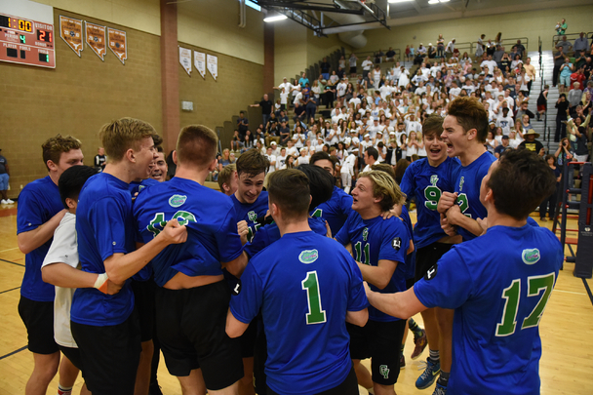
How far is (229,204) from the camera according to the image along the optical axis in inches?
79.0

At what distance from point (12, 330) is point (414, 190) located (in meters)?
4.60

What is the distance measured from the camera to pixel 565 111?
517 inches

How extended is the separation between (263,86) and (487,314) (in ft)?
71.5

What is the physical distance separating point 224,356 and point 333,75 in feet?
65.2

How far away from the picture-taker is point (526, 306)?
5.29 ft

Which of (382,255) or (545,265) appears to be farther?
(382,255)

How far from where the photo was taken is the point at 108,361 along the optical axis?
206 cm

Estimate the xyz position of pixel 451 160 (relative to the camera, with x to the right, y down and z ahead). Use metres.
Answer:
(1.33, -0.32, 3.25)

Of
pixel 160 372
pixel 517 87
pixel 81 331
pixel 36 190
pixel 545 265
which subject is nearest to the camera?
pixel 545 265

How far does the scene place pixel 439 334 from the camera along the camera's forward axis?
3.07 meters

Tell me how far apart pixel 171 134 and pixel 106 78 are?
134 inches

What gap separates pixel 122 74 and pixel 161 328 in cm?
1558

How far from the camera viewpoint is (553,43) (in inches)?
777

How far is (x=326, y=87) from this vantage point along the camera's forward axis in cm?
2005

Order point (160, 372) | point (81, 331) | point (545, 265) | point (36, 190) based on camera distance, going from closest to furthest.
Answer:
point (545, 265) → point (81, 331) → point (36, 190) → point (160, 372)

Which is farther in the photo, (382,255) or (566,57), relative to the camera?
(566,57)

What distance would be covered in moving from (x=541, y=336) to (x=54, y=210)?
471 centimetres

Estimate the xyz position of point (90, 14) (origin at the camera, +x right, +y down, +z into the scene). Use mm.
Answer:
(-7640, -6790, 13902)

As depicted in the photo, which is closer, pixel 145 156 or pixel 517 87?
pixel 145 156

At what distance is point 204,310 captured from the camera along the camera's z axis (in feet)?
6.50

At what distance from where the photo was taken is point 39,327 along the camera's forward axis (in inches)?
99.0

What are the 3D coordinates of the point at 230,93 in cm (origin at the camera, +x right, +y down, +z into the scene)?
(-349, -553, 1997)
